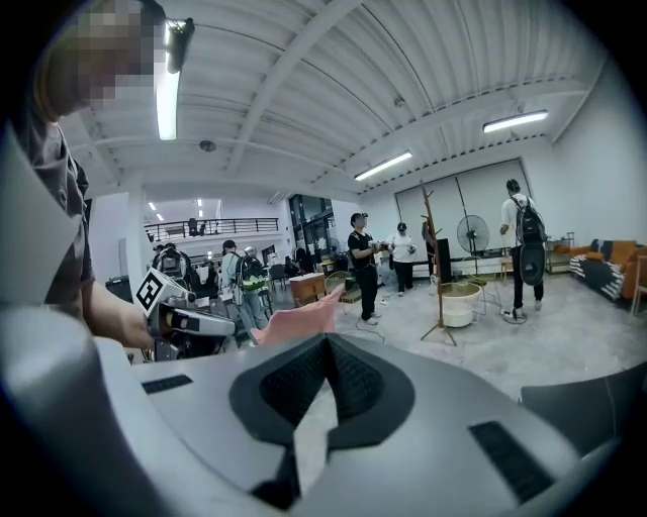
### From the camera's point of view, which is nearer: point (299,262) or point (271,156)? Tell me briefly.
It's point (271,156).

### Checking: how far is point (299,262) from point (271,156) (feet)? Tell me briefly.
I'd say 13.2 feet.

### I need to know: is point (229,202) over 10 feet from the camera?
yep

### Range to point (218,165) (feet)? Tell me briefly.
It's roughly 6.6 feet from the lens.

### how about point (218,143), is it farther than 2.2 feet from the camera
yep

